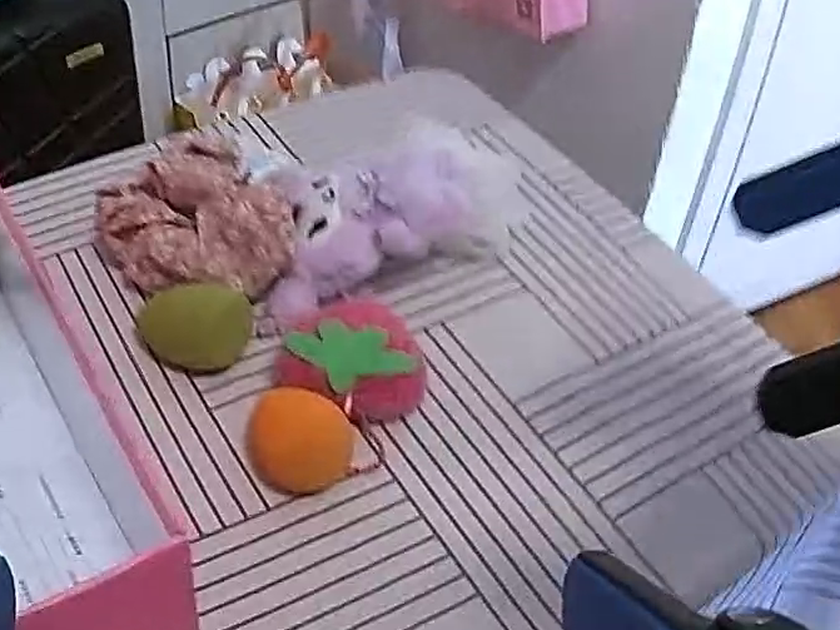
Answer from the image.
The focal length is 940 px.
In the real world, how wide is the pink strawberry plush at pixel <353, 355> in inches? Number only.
2.5
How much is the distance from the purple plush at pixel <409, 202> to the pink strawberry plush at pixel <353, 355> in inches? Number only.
3.3
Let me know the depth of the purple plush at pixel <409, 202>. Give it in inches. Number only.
17.1
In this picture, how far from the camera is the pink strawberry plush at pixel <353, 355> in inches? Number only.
15.8
